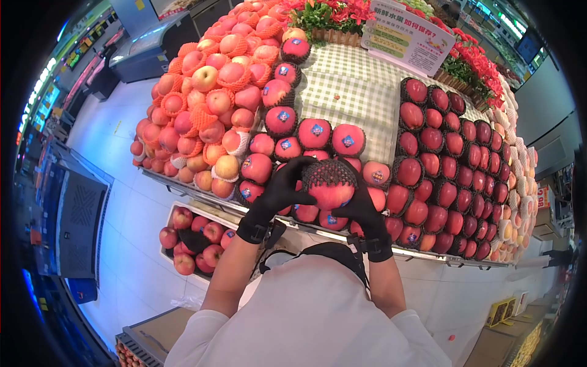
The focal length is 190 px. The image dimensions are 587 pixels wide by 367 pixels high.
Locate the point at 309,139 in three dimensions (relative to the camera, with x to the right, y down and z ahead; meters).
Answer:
(0.025, -0.154, 0.538)

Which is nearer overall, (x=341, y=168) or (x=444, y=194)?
(x=341, y=168)

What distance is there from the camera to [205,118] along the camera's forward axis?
1.579 feet

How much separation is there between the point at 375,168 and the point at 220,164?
48.1 centimetres

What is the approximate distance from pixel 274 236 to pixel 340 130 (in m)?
0.350

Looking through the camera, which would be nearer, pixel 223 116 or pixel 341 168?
pixel 341 168

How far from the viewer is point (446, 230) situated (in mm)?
550

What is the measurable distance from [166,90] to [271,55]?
39.9 centimetres

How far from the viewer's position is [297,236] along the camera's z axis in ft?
5.120

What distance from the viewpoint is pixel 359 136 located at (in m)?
0.523

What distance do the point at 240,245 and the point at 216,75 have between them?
515mm

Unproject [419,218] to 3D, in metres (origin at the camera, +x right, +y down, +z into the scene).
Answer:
(0.393, 0.087, 0.540)

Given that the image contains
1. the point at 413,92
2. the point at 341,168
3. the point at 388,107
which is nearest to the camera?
the point at 341,168

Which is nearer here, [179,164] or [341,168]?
[341,168]

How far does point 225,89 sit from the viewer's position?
1.652 feet

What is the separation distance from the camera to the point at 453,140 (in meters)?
0.497

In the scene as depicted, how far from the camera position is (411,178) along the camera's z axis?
534 mm

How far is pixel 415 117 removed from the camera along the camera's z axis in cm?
51.3

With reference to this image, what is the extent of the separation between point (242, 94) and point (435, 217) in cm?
77.2

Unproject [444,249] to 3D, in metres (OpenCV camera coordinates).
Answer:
(0.563, 0.227, 0.561)

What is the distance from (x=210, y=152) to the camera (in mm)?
598

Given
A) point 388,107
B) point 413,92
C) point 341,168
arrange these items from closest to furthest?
point 341,168 < point 413,92 < point 388,107

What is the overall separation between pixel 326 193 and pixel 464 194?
60.8 centimetres
